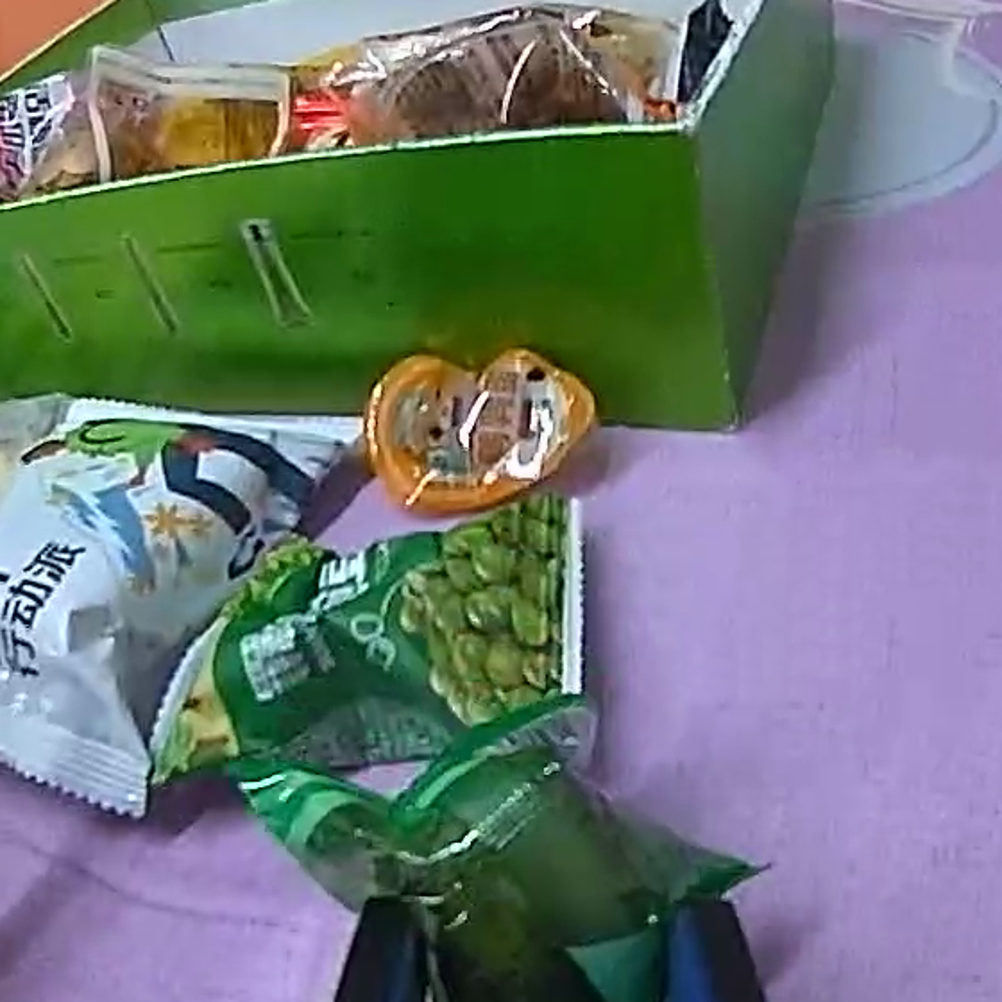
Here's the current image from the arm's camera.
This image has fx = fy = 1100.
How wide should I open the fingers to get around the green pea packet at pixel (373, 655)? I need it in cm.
3.4 cm

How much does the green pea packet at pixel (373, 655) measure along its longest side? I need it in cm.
7.0 cm

